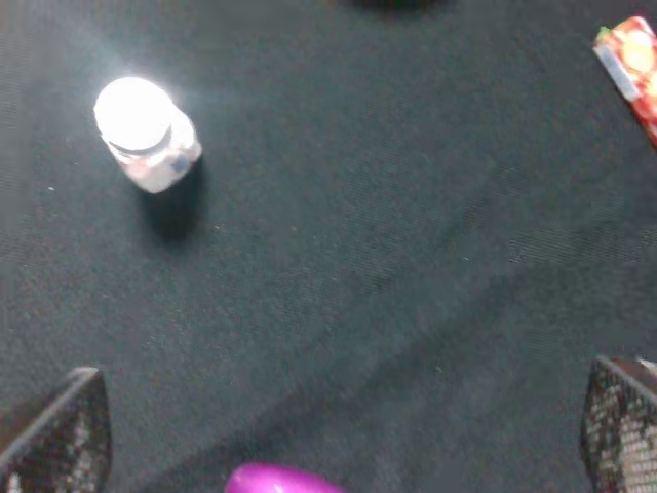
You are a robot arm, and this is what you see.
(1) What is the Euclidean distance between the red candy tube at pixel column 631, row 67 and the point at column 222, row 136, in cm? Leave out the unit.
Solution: 25.4
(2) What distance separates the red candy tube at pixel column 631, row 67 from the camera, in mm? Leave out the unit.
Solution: 390
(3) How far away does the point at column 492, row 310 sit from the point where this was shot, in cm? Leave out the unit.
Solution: 37.2
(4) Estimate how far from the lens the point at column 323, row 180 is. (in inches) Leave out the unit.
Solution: 14.4
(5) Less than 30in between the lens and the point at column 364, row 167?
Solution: Yes.
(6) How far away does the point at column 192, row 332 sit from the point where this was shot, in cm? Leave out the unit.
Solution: 34.8
